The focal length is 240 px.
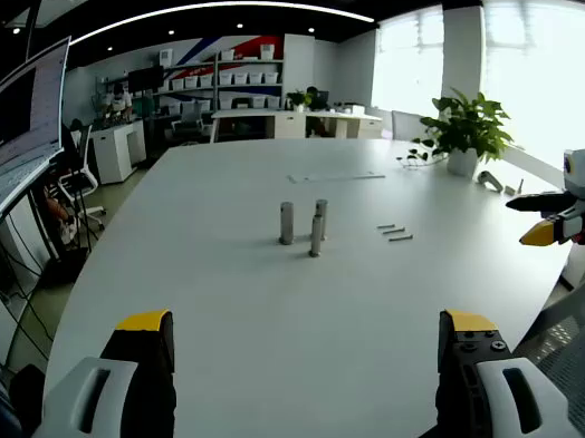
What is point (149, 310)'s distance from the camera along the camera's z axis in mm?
233

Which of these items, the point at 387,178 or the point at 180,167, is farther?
the point at 180,167

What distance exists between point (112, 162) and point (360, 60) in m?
4.93

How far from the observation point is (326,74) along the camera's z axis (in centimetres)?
472.9

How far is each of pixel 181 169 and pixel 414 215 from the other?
60.7cm

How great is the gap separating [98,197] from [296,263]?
2.93 meters

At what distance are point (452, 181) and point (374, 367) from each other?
59.2cm

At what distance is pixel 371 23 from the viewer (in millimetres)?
3423

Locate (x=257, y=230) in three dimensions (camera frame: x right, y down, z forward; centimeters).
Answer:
(-5.6, 1.8, 37.6)

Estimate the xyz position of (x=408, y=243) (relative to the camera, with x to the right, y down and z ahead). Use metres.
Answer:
(0.180, 0.039, 0.339)

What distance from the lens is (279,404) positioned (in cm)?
15.8

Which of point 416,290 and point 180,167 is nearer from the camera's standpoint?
point 416,290

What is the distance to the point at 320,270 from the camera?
0.983 ft

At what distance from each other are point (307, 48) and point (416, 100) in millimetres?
2803

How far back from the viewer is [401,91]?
10.602 ft

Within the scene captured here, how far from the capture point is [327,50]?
444.9cm

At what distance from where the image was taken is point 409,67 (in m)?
2.88

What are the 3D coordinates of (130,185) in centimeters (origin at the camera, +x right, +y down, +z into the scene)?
(-195.2, -38.2, 233.9)

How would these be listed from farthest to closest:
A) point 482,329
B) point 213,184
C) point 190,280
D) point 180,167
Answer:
point 180,167 > point 213,184 > point 190,280 > point 482,329

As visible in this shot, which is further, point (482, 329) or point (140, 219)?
point (140, 219)

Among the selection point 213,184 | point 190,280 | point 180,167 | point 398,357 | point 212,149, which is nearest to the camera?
point 398,357

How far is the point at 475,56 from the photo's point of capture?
154.3cm

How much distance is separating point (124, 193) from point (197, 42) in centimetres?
379.2
